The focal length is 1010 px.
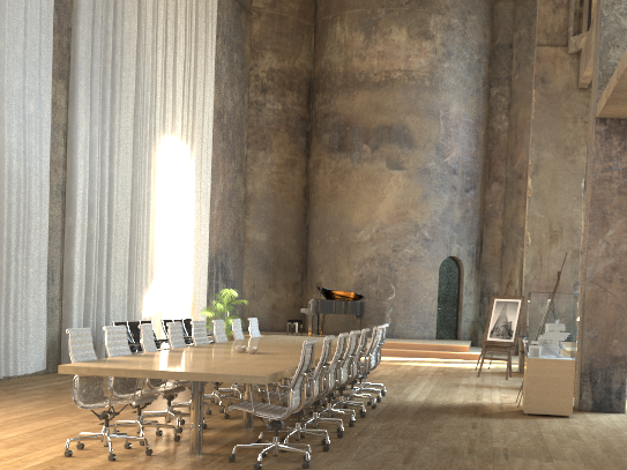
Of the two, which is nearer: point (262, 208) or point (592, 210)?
point (592, 210)

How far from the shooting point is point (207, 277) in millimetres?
24071

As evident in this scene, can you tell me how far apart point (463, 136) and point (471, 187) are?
4.54 feet

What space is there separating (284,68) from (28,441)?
68.7ft

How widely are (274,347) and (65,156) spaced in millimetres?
6365

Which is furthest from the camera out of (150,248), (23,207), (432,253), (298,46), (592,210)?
(298,46)

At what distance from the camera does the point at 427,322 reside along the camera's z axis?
27070mm

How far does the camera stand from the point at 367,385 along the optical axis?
46.9 feet

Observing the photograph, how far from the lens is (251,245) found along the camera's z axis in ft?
92.2

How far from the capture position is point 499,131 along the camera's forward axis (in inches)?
1132

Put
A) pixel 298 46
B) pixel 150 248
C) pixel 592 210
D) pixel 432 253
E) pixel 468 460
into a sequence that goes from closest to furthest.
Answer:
pixel 468 460, pixel 592 210, pixel 150 248, pixel 432 253, pixel 298 46

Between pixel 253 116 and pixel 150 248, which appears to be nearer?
pixel 150 248

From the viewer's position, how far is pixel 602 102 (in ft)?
41.4

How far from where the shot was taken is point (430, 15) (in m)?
27.5

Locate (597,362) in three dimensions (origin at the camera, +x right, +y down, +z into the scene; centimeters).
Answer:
(374, 165, 1306)

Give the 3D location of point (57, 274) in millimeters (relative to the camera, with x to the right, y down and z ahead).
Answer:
(-3981, 637, 16241)

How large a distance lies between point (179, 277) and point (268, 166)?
24.1ft

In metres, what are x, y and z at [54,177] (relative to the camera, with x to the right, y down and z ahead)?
(-3.94, -0.85, 16.16)

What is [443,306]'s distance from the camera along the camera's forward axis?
90.3ft

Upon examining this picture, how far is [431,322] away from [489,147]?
17.7ft

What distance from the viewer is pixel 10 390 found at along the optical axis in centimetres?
1308

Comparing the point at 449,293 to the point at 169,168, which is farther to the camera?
the point at 449,293

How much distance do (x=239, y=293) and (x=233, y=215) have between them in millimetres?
2218
